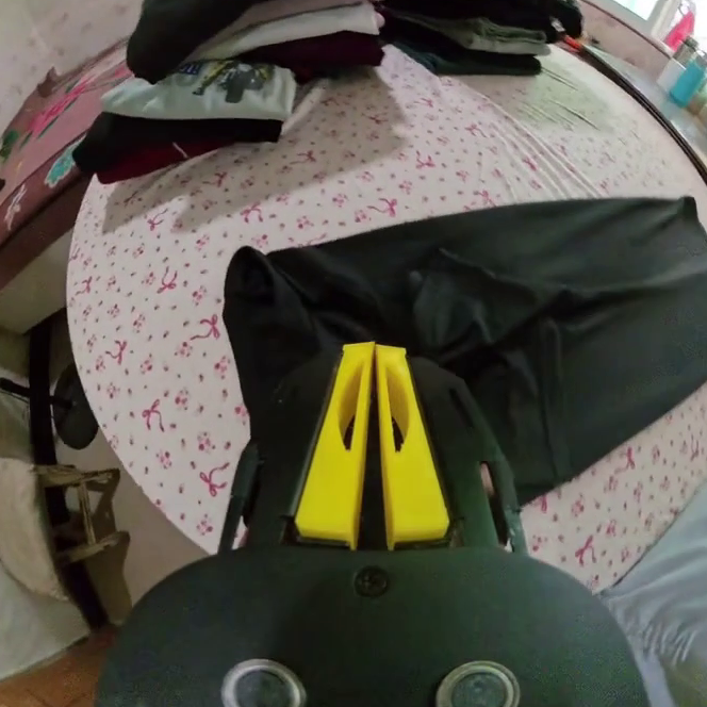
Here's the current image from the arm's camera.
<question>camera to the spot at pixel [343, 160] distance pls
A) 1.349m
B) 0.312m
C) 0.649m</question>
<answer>B) 0.312m</answer>
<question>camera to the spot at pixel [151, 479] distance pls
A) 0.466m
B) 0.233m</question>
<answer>B) 0.233m</answer>
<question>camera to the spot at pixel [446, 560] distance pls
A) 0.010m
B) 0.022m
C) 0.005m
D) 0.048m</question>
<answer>D) 0.048m</answer>
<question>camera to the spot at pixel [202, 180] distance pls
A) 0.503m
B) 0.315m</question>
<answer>B) 0.315m</answer>
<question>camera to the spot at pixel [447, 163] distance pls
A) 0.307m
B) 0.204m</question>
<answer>A) 0.307m</answer>
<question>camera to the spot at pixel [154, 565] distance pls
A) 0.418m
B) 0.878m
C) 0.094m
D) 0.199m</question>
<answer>B) 0.878m</answer>
